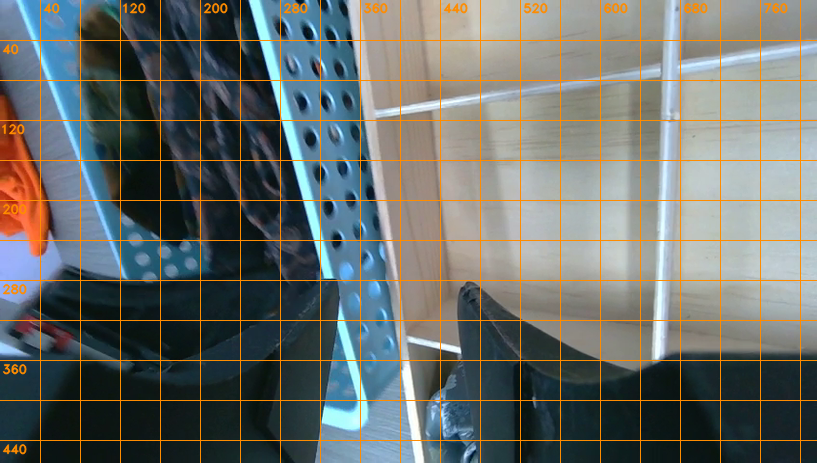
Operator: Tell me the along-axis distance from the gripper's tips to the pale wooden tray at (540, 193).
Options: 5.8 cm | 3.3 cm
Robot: 5.8 cm
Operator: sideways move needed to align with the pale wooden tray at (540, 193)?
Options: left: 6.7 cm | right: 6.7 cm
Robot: right: 6.7 cm
